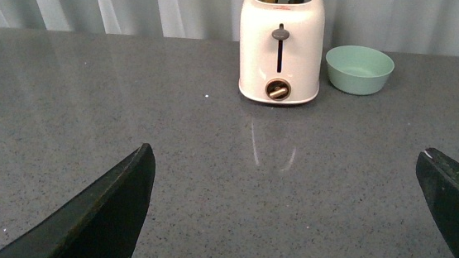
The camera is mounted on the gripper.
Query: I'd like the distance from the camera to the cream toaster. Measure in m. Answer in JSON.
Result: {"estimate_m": 0.449}
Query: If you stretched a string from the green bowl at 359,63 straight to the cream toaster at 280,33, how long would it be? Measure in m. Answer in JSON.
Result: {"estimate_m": 0.262}
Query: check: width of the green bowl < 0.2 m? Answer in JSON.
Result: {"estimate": true}
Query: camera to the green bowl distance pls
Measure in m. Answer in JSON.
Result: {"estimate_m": 0.647}
